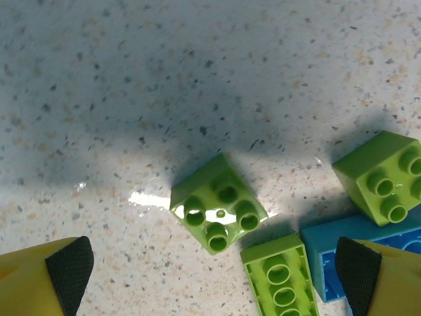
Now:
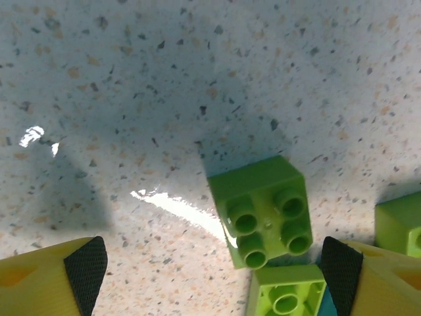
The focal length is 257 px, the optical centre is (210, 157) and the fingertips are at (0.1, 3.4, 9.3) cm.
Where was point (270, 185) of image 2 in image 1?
[206, 183]
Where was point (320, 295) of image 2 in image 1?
[304, 259]
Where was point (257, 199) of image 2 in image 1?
[202, 196]
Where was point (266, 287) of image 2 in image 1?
[251, 263]
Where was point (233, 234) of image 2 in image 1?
[191, 229]
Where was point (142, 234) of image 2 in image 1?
[138, 248]
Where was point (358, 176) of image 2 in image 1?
[301, 145]
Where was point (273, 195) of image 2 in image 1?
[213, 189]
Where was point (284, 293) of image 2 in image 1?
[271, 266]
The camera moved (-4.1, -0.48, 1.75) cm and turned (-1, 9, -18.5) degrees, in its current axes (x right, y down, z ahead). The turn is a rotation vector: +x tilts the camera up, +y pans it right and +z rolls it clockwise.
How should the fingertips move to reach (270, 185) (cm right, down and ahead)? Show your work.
Match in image 1: (206, 183)
Lens distortion: small
Corrected for the turn = (206, 183) rotated by (1, -9, 18.5) degrees = (158, 170)
Disparity in x = 158 - 270 = -112 px
Pixels from centre = 158 - 210 = -52 px
Depth = (focal length × move right - pixels from centre × move ahead) / disparity = (257 × (-4.1) - (-52) × 1.75) / (-112) = (-1053.7 - (-91)) / (-112) = -962.7 / (-112) = 8.6 cm
Right of the camera = (x - centre x) × depth / focal length = (270 - 210) × 8.6 / 257 = 2.0 cm
Down from the camera = (y - centre y) × depth / focal length = (185 - 157) × 8.6 / 257 = 0.9 cm
From the fingertips = (right, down, depth) - fingertips = (2.0, 0.9, 8.6) - (0.1, 3.4, 9.3) = (1.9, -2.5, -0.7) cm
Between the fingers? no
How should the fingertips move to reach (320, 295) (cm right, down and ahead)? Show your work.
Match in image 1: (304, 259)
Lens distortion: small
Corrected for the turn = (304, 259) rotated by (1, -9, 18.5) degrees = (226, 268)
Disparity in x = 226 - 320 = -94 px
Pixels from centre = 226 - 210 = 16 px
Depth = (focal length × move right - pixels from centre × move ahead) / disparity = (257 × (-4.1) - 16 × 1.75) / (-94) = (-1053.7 - 28) / (-94) = -1081.7 / (-94) = 11.5 cm
Right of the camera = (x - centre x) × depth / focal length = (320 - 210) × 11.5 / 257 = 4.9 cm
Down from the camera = (y - centre y) × depth / focal length = (295 - 157) × 11.5 / 257 = 6.2 cm
From the fingertips = (right, down, depth) - fingertips = (4.9, 6.2, 11.5) - (0.1, 3.4, 9.3) = (4.8, 2.8, 2.2) cm
Between the fingers? no
